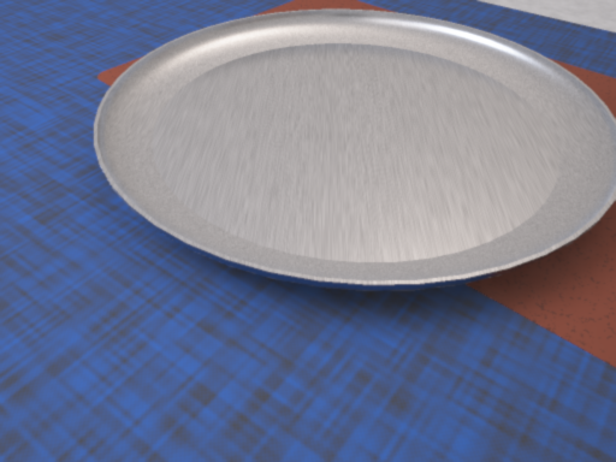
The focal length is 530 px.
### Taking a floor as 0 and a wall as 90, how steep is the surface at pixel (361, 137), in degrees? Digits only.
0

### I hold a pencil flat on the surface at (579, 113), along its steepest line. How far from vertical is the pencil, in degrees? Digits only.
61

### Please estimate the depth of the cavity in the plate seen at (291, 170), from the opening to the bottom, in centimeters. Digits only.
1.3

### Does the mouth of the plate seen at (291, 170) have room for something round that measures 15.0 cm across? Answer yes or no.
Yes

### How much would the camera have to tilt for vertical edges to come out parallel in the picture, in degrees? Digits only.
42

